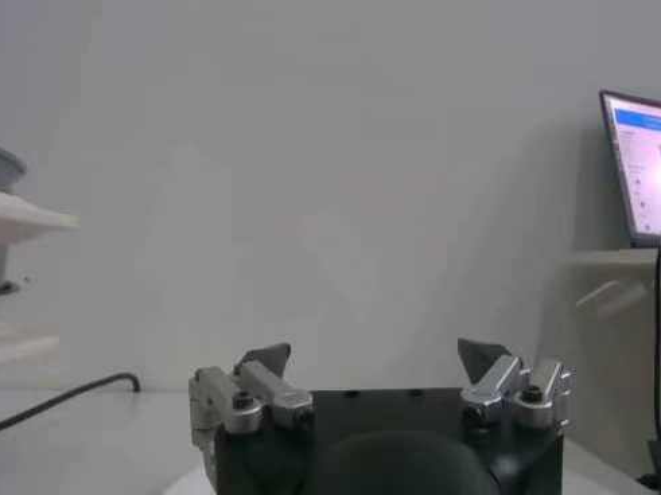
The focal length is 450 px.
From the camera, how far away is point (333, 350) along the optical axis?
61.3 centimetres

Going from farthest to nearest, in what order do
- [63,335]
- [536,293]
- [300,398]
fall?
[536,293], [63,335], [300,398]

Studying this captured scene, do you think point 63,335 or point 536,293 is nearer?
point 63,335

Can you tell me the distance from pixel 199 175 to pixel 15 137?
212mm

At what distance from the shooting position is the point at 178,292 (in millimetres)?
582

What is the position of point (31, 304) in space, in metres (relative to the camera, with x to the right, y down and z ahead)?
(-0.356, 0.069, 0.553)

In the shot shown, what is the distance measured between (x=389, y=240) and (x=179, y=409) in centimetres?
34.3

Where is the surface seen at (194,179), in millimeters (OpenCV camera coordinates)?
(-174, -88, 589)

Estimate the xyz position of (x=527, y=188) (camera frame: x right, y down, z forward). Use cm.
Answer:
(31.1, -9.3, 68.0)

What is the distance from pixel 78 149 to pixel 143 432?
0.350 meters

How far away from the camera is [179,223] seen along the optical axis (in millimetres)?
585

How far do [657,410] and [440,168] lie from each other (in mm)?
404

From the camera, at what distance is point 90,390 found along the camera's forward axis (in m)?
0.542

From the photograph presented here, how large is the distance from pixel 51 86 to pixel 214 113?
190mm

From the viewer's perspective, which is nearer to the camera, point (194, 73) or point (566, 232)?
point (194, 73)

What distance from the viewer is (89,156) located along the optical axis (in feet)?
1.865

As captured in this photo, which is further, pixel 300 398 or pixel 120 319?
pixel 120 319

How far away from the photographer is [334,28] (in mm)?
629

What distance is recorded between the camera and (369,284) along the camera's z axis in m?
0.627

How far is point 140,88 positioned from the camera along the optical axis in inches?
22.86

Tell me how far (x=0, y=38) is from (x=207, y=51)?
23.2 centimetres

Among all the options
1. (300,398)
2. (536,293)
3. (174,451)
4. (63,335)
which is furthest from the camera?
(536,293)

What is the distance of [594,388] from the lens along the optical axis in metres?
0.687
